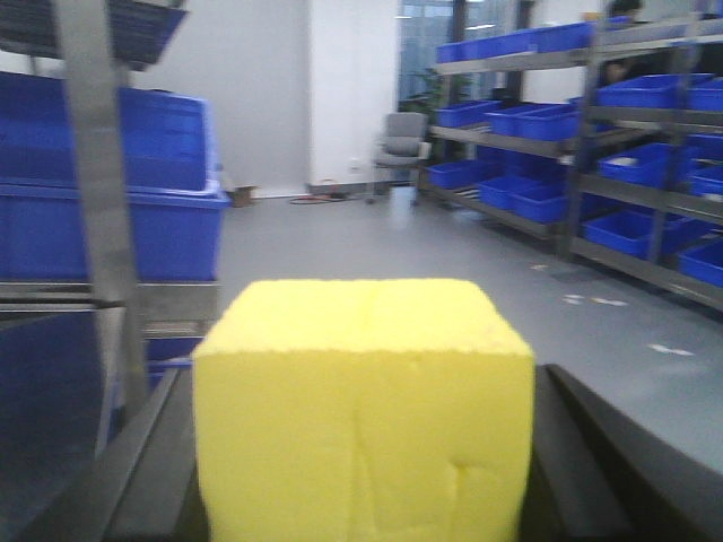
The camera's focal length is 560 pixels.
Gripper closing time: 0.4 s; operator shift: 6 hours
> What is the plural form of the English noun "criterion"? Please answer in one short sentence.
The plural form of "criterion" is "criteria".
> Of the two, the spot at pixel column 315, row 434 and the spot at pixel column 102, row 142, which one is farther back?
spot at pixel column 102, row 142
> I'd like the distance from the camera to the yellow foam block seen at column 362, row 418. Use metres. Round it. Leave out the unit.
0.08
> What distance separates the spot at pixel column 188, row 445 from the camera? Use metres. Round it. Leave out the unit.
0.09
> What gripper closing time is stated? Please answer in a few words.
0.4 s
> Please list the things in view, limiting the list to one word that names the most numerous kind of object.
Bins
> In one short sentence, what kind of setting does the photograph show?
The photograph shows an indoor room with a smooth grey floor and storage shelving.
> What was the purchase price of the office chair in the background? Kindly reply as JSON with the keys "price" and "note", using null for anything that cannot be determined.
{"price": null, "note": "The price cannot be determined from the photograph."}
